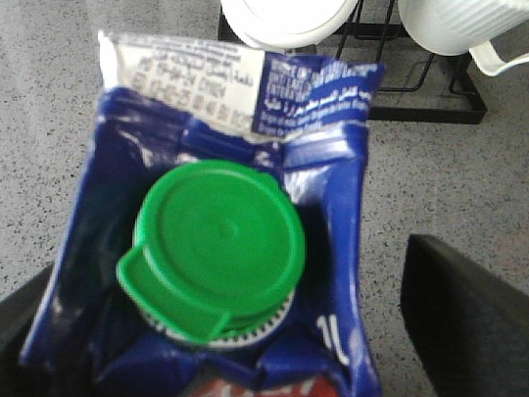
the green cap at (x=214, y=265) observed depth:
8.0 cm
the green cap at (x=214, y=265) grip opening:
2.9 cm
